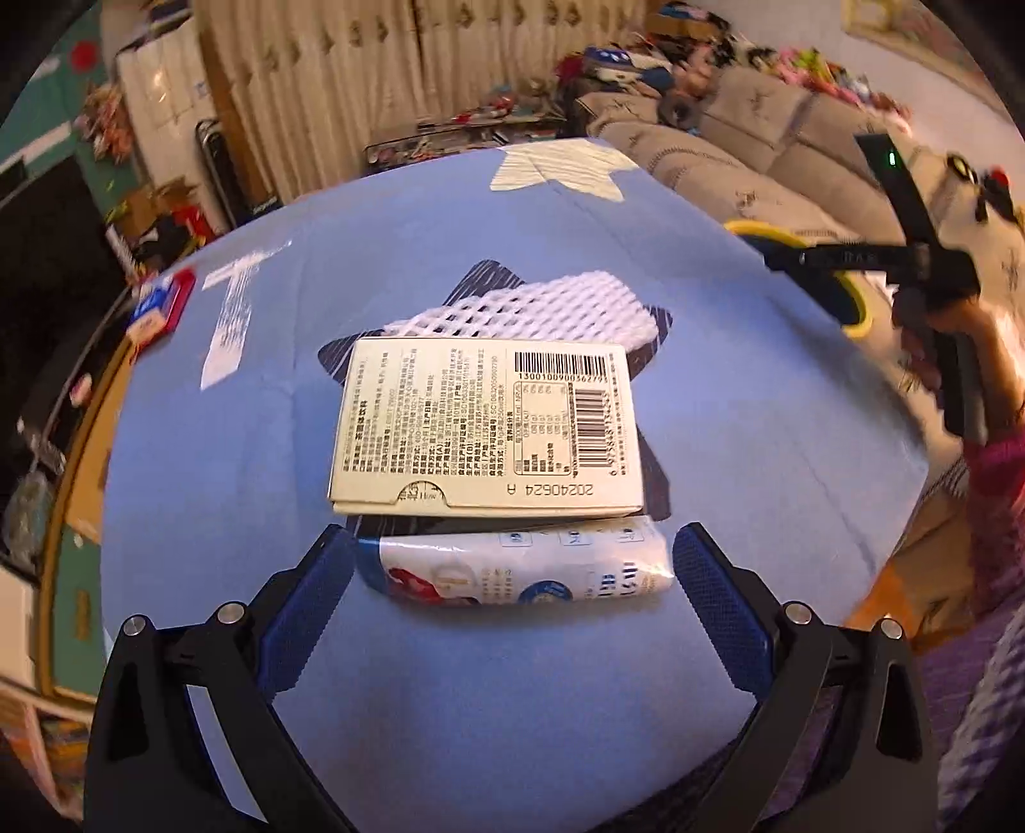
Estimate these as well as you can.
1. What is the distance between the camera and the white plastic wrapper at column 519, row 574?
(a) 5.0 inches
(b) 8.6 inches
(a) 5.0 inches
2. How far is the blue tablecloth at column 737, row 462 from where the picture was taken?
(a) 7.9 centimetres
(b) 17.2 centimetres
(b) 17.2 centimetres
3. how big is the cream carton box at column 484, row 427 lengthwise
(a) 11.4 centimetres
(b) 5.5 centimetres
(a) 11.4 centimetres
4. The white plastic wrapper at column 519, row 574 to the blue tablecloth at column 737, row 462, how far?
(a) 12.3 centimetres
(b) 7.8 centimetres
(a) 12.3 centimetres
